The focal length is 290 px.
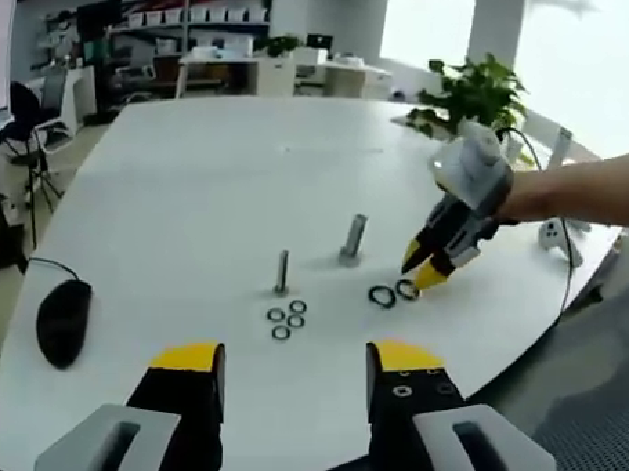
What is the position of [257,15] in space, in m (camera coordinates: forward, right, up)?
(3.947, -0.912, 3.797)

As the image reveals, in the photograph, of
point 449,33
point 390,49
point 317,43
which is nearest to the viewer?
point 449,33

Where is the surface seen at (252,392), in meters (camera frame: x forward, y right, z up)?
(0.235, -0.053, -0.145)

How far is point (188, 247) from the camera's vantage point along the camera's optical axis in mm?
368

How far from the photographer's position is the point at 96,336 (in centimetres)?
23.5

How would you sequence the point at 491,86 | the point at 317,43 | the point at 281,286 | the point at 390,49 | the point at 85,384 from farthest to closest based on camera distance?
the point at 390,49
the point at 317,43
the point at 491,86
the point at 281,286
the point at 85,384

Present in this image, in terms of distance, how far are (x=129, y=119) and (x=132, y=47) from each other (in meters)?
4.673

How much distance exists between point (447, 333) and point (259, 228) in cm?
29.3

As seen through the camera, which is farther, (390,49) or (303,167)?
(390,49)

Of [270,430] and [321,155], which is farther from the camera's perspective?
[321,155]

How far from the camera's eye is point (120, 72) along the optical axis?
333.8 centimetres

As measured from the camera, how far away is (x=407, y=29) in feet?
10.284

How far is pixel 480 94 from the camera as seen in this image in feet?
2.588

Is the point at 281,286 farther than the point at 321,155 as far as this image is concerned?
No

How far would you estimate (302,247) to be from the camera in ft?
1.317

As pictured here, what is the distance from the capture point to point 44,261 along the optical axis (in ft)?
0.930

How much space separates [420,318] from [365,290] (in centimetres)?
7.8

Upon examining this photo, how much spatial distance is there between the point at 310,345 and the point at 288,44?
3.481 metres

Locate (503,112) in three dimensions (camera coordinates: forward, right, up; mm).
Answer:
(804, 679, 412)

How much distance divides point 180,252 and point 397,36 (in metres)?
4.337

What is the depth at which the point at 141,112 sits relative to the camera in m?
0.835

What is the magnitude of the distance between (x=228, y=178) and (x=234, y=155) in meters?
0.112

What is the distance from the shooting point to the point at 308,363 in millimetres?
268
